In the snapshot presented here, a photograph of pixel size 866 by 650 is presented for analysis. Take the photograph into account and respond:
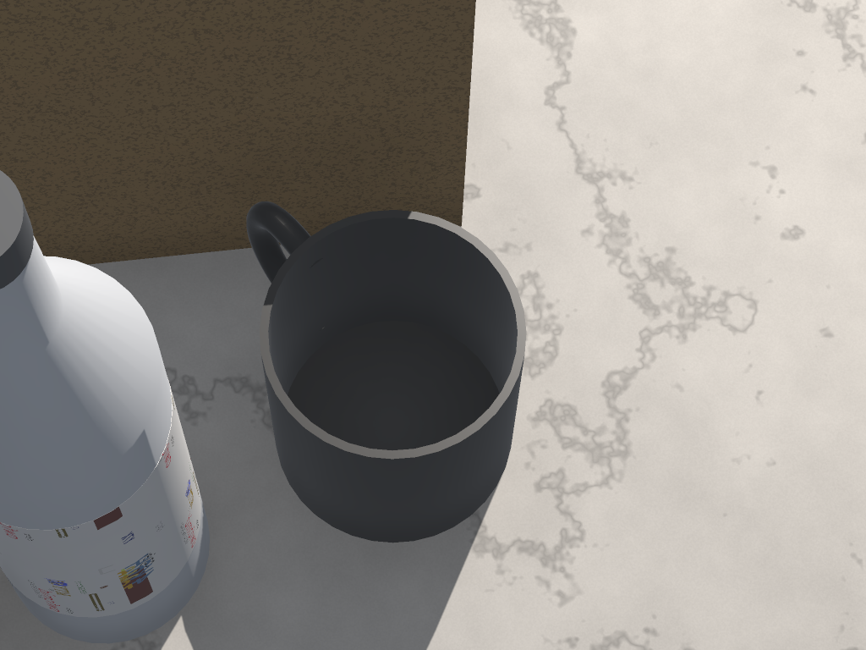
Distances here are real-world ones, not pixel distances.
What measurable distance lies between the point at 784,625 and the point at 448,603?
12.5 centimetres

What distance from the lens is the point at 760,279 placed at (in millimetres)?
886

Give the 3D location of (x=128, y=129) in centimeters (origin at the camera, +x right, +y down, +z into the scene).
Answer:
(-10.6, -6.8, 78.1)

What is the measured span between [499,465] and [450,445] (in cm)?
8.1

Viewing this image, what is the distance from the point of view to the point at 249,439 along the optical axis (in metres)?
0.859

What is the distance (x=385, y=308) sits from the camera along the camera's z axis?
2.824 feet

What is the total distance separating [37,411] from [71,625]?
0.643 feet

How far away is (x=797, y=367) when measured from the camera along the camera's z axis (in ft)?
2.864

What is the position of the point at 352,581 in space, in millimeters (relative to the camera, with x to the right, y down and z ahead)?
(-30, 95, 840)

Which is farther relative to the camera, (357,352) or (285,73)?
(357,352)

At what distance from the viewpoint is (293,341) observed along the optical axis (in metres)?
0.832

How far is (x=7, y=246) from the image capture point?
0.560m

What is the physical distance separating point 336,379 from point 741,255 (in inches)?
6.63

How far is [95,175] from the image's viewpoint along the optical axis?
0.812 metres

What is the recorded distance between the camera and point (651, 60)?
0.921 m

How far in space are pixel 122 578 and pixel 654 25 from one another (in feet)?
1.092

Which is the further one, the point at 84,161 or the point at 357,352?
the point at 357,352

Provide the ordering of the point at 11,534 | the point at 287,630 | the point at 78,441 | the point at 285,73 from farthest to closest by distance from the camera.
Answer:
the point at 287,630 > the point at 285,73 > the point at 11,534 > the point at 78,441

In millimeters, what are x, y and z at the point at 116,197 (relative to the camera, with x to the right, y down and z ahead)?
(-117, -47, 831)

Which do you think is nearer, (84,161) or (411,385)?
(84,161)

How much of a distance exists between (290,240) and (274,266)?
53 millimetres

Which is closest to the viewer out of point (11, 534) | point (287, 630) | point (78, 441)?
point (78, 441)

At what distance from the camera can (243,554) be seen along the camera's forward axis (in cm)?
84.3
